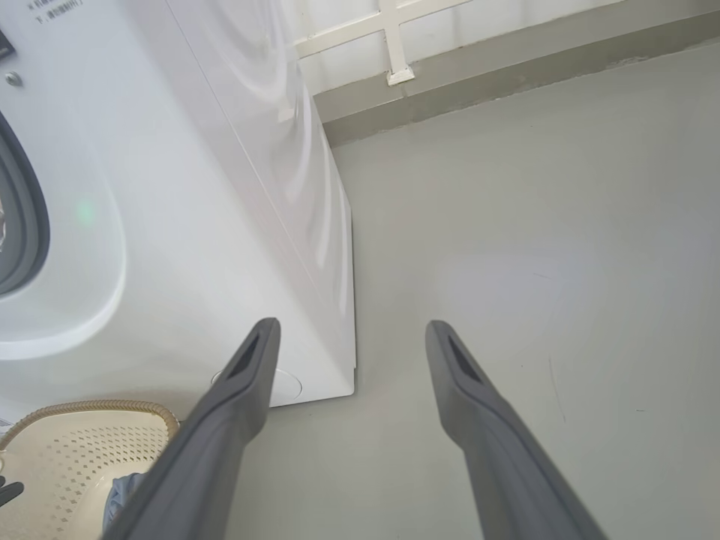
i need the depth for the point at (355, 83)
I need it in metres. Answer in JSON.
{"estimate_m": 0.998}

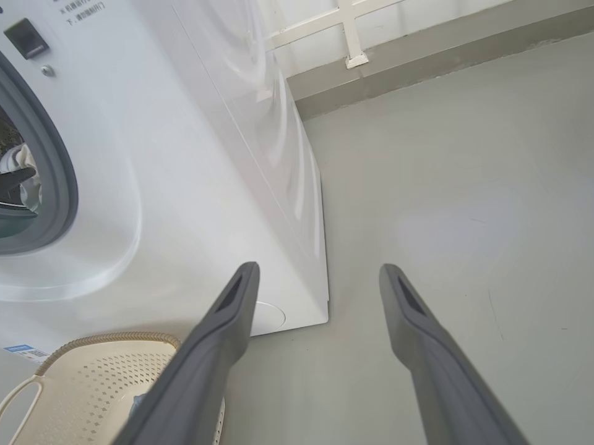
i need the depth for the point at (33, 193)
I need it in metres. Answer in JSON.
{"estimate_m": 0.363}

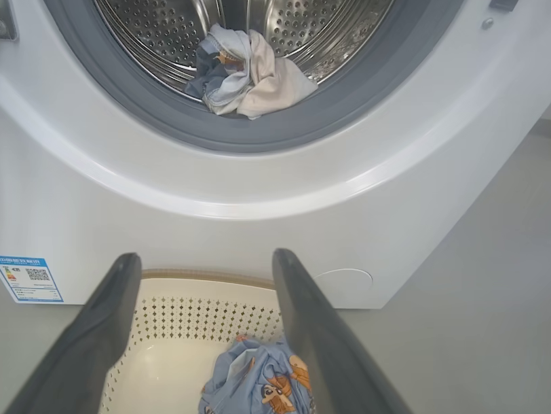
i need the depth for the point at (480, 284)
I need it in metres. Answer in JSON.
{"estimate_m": 0.667}

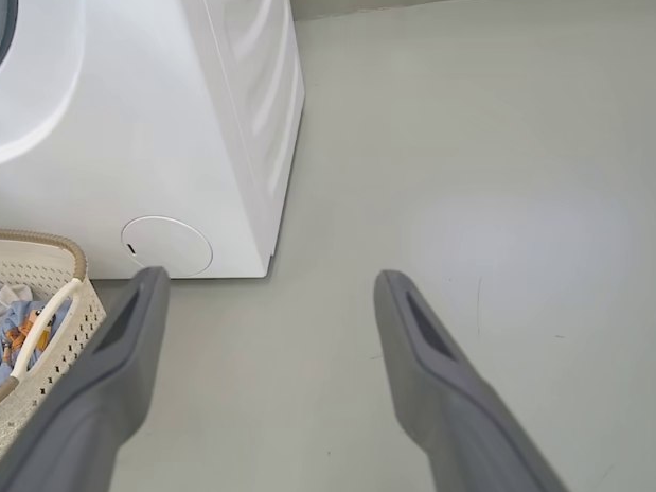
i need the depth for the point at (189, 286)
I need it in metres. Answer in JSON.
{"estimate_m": 0.615}

